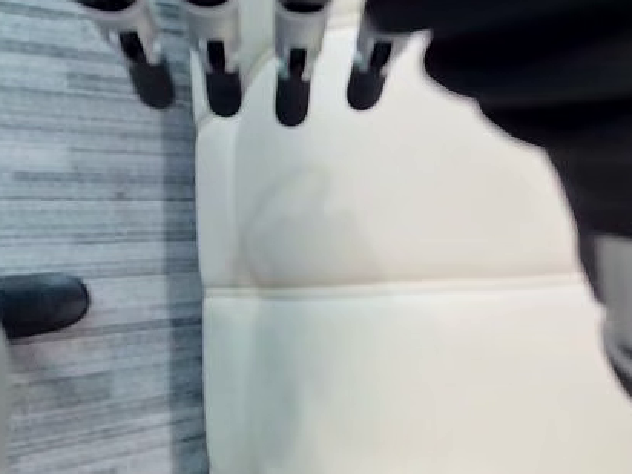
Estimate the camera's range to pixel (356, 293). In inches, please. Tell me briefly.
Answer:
About 12.8 in.
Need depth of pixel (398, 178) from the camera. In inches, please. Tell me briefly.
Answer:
12.3 in.
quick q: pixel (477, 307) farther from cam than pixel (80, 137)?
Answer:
no
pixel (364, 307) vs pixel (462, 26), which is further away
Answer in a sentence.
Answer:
The more distant is pixel (364, 307).
